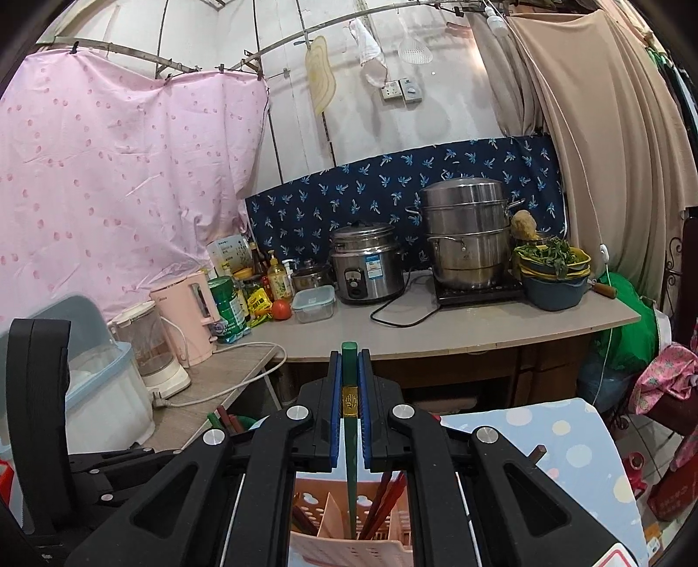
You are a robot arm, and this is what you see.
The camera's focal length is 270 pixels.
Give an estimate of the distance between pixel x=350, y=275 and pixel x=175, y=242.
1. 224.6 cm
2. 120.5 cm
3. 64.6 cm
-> 3. 64.6 cm
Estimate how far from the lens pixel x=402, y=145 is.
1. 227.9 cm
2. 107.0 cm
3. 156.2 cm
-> 2. 107.0 cm
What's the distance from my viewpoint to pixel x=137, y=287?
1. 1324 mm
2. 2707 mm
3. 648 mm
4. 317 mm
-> 3. 648 mm
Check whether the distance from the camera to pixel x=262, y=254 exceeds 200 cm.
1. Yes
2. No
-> 2. No
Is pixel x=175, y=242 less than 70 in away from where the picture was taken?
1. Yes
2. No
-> 1. Yes
